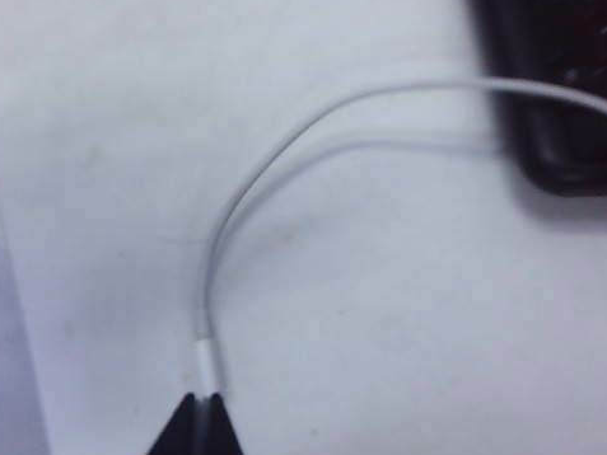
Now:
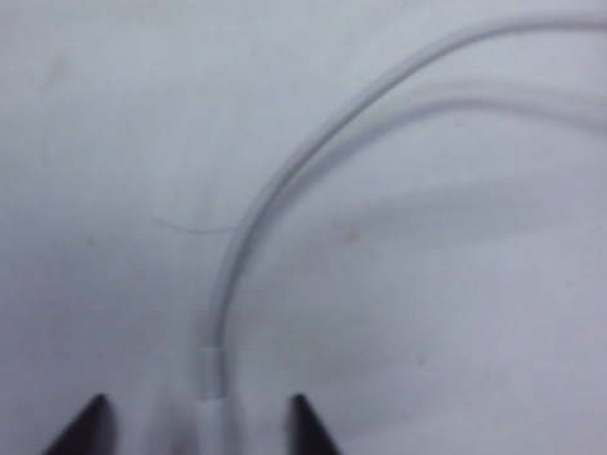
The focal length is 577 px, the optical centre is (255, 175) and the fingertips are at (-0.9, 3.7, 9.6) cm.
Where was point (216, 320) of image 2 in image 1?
[203, 292]
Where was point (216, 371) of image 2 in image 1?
[206, 324]
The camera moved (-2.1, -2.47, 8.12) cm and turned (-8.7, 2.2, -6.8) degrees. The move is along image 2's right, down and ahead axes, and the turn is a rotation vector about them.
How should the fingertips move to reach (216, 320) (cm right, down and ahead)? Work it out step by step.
Match in image 1: (203, 292)
Lens distortion: small
Without the rotation = (203, 292) rotated by (8.7, -2.2, 6.8) degrees = (174, 195)
Shift in y = 195 − 320 = -125 px
Pixels from centre = 195 − 175 = 20 px
Depth = (focal length × move down − pixels from centre × move ahead) ÷ shift = (577 × (-2.47) − 20 × 8.12) ÷ (-125) = (-1425.19 − 162.4) ÷ (-125) = -1587.59 ÷ (-125) = 12.7 cm
Right of the camera = (x − centre x) × depth ÷ focal length = (216 − 255) × 12.7 ÷ 577 = -0.9 cm
Down from the camera = (y − centre y) × depth ÷ focal length = (320 − 175) × 12.7 ÷ 577 = 3.2 cm
From the fingertips = (right, down, depth) − fingertips = (-0.9, 3.2, 12.7) − (-0.9, 3.7, 9.6) = (0.0, -0.5, 3.1) cm
Would the fingertips close on that exact spot? no
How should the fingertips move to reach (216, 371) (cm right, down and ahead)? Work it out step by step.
Match in image 1: (206, 324)
Lens distortion: small
Without the rotation = (206, 324) rotated by (8.7, -2.2, 6.8) degrees = (173, 226)
Shift in y = 226 − 371 = -145 px
Pixels from centre = 226 − 175 = 51 px
Depth = (focal length × move down − pixels from centre × move ahead) ÷ shift = (577 × (-2.47) − 51 × 8.12) ÷ (-145) = (-1425.19 − 414.12) ÷ (-145) = -1839.31 ÷ (-145) = 12.7 cm
Right of the camera = (x − centre x) × depth ÷ focal length = (216 − 255) × 12.7 ÷ 577 = -0.9 cm
Down from the camera = (y − centre y) × depth ÷ focal length = (371 − 175) × 12.7 ÷ 577 = 4.3 cm
From the fingertips = (right, down, depth) − fingertips = (-0.9, 4.3, 12.7) − (-0.9, 3.7, 9.6) = (0.0, 0.6, 3.1) cm
Would the fingertips close on that exact spot? no
